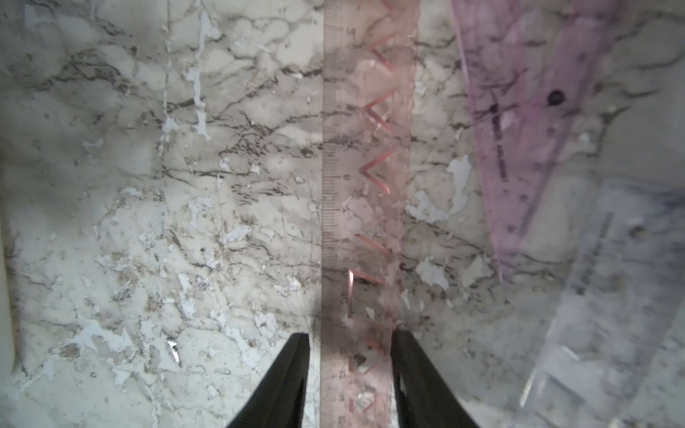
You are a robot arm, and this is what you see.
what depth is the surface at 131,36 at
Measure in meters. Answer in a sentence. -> The distance from the camera to the surface at 131,36 is 0.100 meters.
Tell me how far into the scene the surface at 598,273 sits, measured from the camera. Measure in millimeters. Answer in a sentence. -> The surface at 598,273 is at a depth of 78 millimeters.
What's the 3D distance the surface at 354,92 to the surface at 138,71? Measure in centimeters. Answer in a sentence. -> The surface at 138,71 lies at a distance from the surface at 354,92 of about 9.5 centimeters.
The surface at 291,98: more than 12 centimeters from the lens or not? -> Nope.
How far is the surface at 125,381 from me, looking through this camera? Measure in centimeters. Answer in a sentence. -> Seen from the camera, the surface at 125,381 lies at a depth of 13.9 centimeters.
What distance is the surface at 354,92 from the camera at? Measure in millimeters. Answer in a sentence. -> The estimated depth of the surface at 354,92 from the camera is 85 millimeters.
